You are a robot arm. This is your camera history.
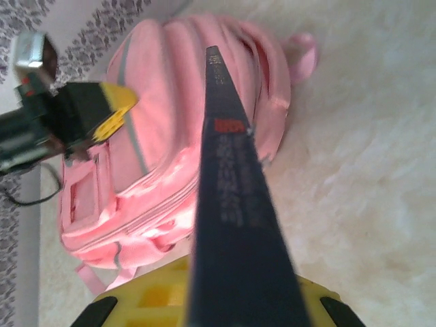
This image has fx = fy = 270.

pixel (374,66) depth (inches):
12.0
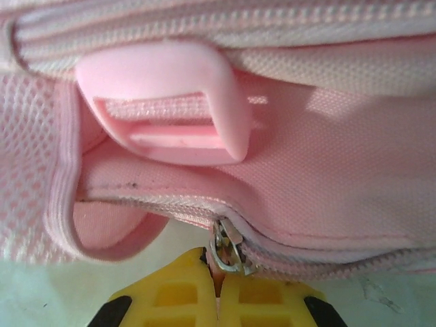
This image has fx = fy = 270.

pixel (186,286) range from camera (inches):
2.8
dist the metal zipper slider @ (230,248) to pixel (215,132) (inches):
1.3
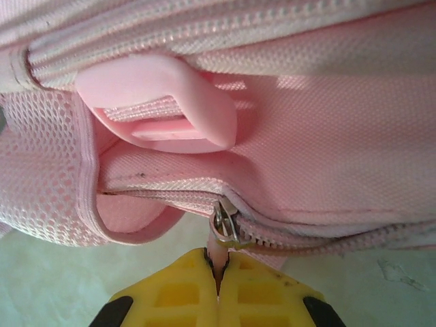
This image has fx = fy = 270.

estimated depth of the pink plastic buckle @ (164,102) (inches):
2.5
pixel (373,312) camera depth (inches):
4.1
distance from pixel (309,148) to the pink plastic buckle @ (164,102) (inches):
1.6
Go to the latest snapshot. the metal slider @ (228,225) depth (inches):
2.9
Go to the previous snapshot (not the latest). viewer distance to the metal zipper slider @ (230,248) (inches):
2.9
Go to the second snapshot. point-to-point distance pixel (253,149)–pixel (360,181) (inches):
1.1
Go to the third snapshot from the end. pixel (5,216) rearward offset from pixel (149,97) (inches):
19.0
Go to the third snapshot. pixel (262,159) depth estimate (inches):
3.0
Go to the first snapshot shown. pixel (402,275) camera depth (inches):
10.1
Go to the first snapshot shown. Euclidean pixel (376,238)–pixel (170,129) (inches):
9.6
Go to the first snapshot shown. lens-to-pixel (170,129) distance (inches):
11.3
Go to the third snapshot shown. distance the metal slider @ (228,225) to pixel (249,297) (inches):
0.8
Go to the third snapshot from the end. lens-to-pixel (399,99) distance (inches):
11.1
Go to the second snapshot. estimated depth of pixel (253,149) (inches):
2.8
